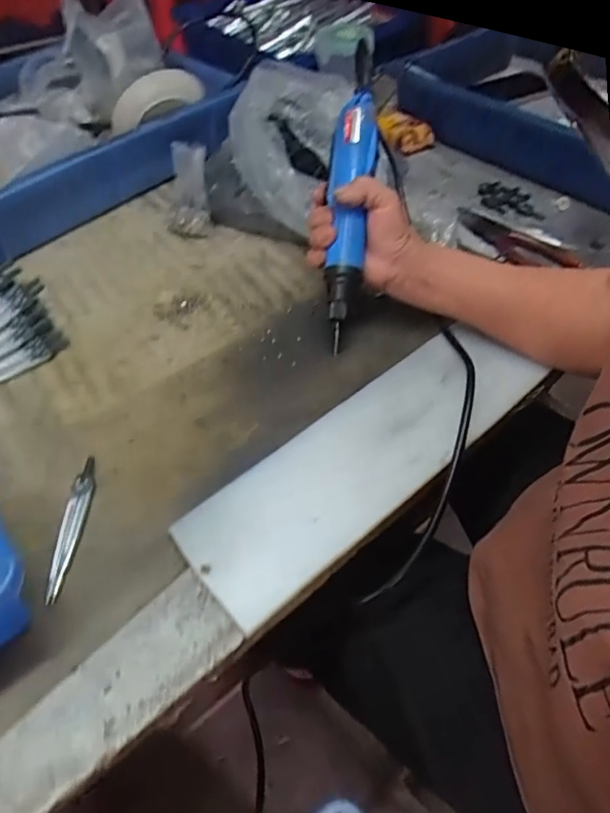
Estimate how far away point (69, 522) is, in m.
0.401
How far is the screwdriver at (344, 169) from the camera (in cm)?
48.5
